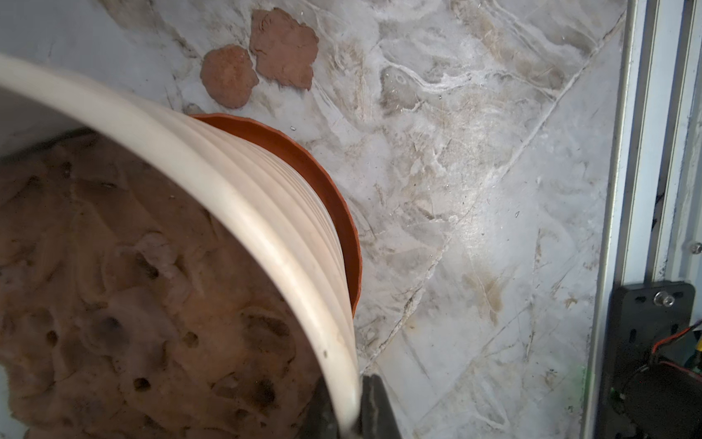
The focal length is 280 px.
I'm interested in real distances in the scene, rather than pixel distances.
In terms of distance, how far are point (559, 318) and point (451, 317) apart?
0.105 m

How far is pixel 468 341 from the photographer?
0.855 feet

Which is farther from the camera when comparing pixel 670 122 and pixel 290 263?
pixel 670 122

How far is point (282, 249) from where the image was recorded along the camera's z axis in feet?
0.207

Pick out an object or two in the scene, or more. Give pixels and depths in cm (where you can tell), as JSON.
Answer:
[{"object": "ceramic pot", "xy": [261, 216], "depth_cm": 6.3}, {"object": "marble table", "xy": [475, 233], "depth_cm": 24.4}, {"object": "dried mud", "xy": [284, 48], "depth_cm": 21.3}, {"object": "saucer", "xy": [332, 194]}]

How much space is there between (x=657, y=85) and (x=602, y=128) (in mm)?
50

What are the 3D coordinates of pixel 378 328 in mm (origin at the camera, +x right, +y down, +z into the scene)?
(26, 96, 255)

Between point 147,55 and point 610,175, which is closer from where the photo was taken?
point 147,55

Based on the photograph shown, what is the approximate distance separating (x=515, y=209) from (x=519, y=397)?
0.594ft

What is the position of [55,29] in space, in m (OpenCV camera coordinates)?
(-0.213, -0.129, 0.208)

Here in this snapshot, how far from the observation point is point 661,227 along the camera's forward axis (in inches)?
9.82

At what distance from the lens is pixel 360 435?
70 millimetres

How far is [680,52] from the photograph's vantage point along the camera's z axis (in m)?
0.226

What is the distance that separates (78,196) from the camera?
0.099 metres

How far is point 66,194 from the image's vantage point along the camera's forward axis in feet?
0.324

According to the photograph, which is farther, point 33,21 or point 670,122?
point 670,122

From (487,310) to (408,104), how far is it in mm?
186

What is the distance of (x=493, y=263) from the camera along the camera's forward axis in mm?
249
